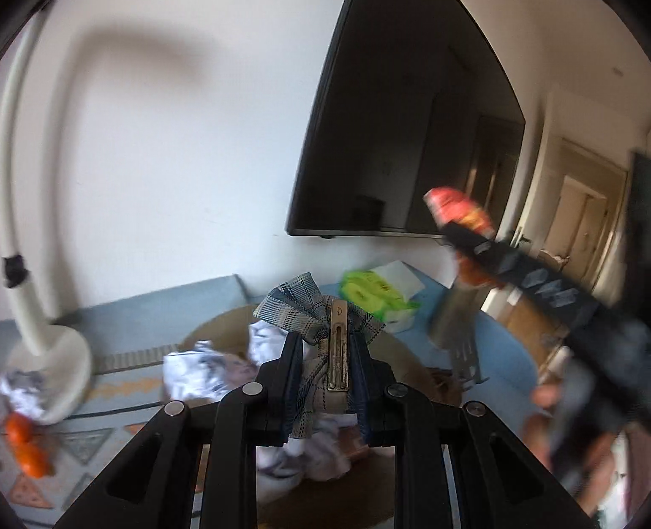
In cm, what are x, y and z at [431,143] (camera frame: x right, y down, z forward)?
(18.7, -21.6, 40.0)

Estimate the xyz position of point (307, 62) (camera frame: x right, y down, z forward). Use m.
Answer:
(-0.026, -0.305, 0.306)

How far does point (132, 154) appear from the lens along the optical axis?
234 mm

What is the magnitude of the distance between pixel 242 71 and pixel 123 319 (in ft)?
1.248

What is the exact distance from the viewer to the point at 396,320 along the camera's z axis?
44.0 cm

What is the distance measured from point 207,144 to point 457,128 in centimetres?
46.0

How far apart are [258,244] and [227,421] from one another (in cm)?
37.3

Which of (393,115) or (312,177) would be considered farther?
(393,115)

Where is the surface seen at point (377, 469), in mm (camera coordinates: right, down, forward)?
(53, 206, 200)

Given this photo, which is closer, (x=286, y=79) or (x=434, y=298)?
(x=286, y=79)

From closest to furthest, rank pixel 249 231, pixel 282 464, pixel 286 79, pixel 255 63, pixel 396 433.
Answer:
1. pixel 396 433
2. pixel 282 464
3. pixel 255 63
4. pixel 286 79
5. pixel 249 231

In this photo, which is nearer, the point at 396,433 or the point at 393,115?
the point at 396,433

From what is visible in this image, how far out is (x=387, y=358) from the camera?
29.2 centimetres

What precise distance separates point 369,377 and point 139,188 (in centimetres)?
33.6

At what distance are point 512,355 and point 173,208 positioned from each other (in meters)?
0.621

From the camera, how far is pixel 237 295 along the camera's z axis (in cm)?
39.7

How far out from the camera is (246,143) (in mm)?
323

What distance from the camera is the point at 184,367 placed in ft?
0.602

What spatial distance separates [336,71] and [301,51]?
0.110 metres

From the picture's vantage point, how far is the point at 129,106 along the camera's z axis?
20.0 centimetres

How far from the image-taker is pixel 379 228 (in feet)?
1.350

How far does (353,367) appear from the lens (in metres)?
0.095

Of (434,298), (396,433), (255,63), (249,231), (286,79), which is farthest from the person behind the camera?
(434,298)
